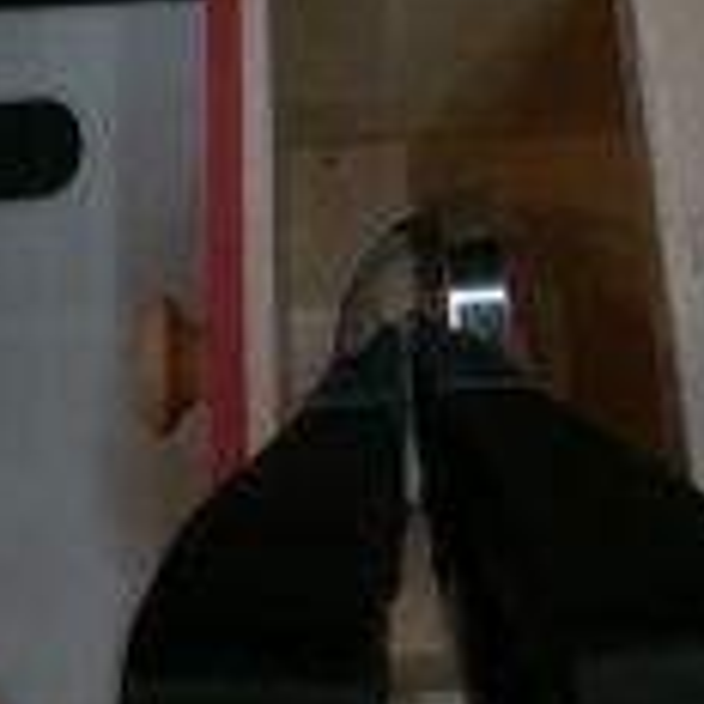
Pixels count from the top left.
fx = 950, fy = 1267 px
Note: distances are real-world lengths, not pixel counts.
The distance of point (x=51, y=512) from point (x=57, y=336) is about 3.5 cm.
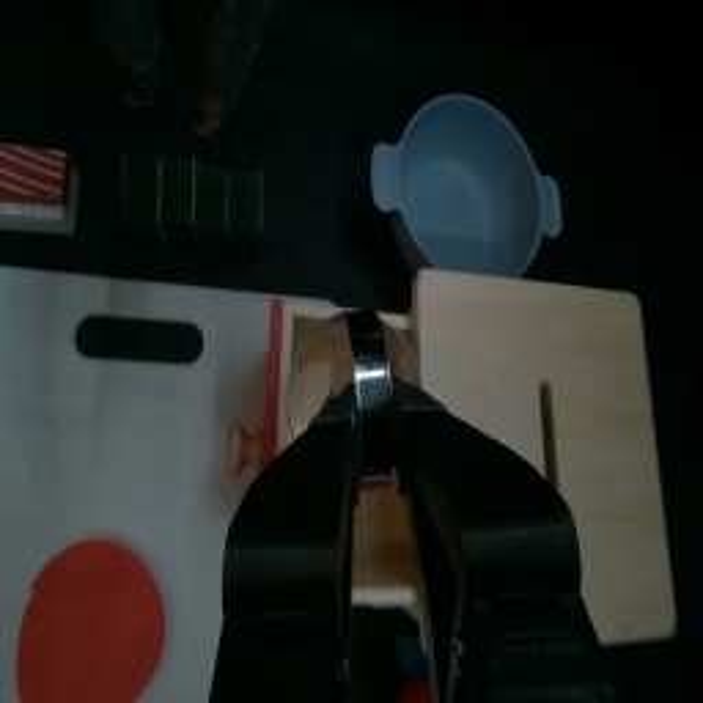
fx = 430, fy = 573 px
The distance of point (x=602, y=245) from the blue-grey bowl at (x=468, y=188) is about 14.9 cm.
